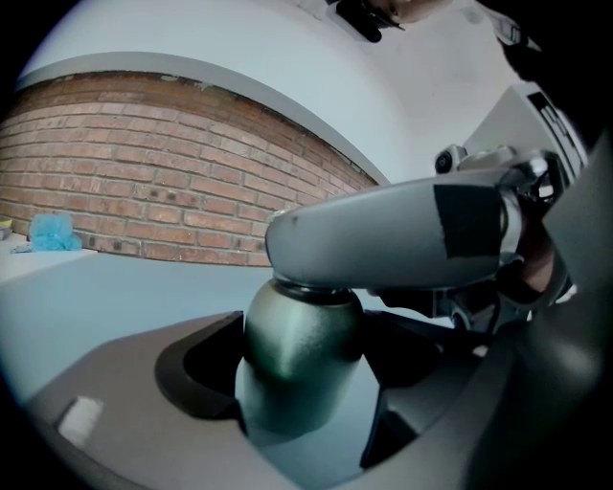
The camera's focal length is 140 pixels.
(1) How far off is pixel column 338, row 144 from the bottle near column 292, row 325? Tell me briefly.
Solution: Close to 80.3 centimeters.
(2) Between pixel column 283, row 199 and pixel column 176, row 251, which is further from where the shot was taken? Tell me briefly.
Solution: Pixel column 283, row 199, by depth.
(3) Tell me the distance between pixel column 283, row 199 and pixel column 232, row 247. Tell me briefly.
Solution: roughly 27.7 centimeters
(4) Camera distance of the bottle near column 292, row 325? Tell me briefly.
Solution: The bottle near column 292, row 325 sits about 8.0 centimeters away.
(5) Which has more distance from the camera: pixel column 232, row 247 or pixel column 410, row 142? Tell me briefly.
Solution: It's pixel column 410, row 142.
(6) Which one is closer up, pixel column 338, row 144 or pixel column 225, row 161? Tell me briefly.
Solution: Pixel column 225, row 161, by the look of it.
(7) Pixel column 202, row 235: less than 54 centimeters from camera?
Solution: Yes
(8) For the log: distance between pixel column 410, row 142 and pixel column 176, row 251? Tell me briefly.
Solution: Roughly 220.3 centimeters in a straight line.
